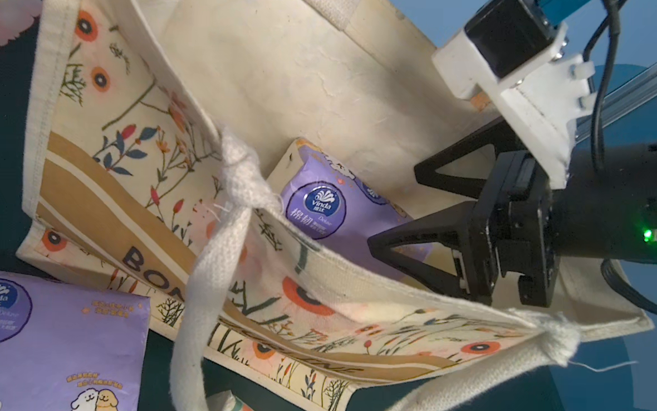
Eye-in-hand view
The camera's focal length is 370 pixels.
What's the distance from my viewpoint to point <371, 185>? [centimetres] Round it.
33 cm.
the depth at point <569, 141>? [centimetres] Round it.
Roughly 19 cm from the viewpoint.
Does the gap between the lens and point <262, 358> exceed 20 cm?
Yes
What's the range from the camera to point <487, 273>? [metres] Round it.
Approximately 0.20 m.
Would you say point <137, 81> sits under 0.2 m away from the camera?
Yes
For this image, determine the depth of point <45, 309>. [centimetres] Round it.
I'd estimate 24 cm.
